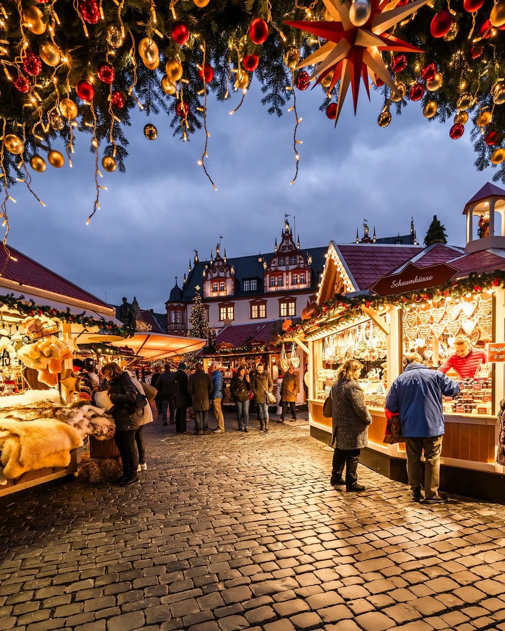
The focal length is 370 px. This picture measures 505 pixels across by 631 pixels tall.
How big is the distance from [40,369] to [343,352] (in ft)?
21.7

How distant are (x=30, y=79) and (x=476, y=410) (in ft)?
20.8

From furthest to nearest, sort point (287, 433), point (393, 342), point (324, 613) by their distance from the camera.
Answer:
point (287, 433), point (393, 342), point (324, 613)

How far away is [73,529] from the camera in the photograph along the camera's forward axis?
13.8 ft

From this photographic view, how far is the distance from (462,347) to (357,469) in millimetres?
2592

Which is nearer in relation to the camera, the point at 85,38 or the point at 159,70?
the point at 85,38

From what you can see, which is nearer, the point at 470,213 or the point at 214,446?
the point at 470,213

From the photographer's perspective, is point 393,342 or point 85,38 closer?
point 85,38

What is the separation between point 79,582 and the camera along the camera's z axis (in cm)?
314

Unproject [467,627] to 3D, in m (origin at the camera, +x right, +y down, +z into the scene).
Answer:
(1.46, 2.11, 2.54)

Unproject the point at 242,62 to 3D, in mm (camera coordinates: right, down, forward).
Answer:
(-67, -1768, 2613)

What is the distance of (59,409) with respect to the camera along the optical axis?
5828mm

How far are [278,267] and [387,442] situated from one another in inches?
1313

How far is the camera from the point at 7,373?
22.3ft

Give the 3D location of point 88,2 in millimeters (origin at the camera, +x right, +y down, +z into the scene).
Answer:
(-930, -1777, 2121)

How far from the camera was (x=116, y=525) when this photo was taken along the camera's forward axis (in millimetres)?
4258

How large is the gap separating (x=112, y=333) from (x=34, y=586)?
16.6 feet

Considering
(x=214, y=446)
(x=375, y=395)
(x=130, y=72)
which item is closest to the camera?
(x=130, y=72)

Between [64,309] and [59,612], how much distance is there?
4961mm

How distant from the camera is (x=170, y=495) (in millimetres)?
5293

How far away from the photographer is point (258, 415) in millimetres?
11453

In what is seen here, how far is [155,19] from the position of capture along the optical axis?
242cm

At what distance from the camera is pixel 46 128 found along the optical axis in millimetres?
2984
